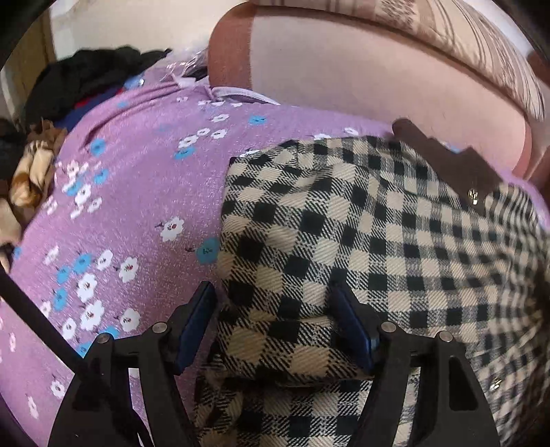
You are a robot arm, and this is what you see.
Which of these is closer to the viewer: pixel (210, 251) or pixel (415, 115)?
pixel (210, 251)
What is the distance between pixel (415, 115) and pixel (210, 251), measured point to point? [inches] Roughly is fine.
15 inches
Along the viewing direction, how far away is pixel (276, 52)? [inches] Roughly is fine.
10 inches
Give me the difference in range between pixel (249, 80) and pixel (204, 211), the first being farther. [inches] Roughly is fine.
5 inches
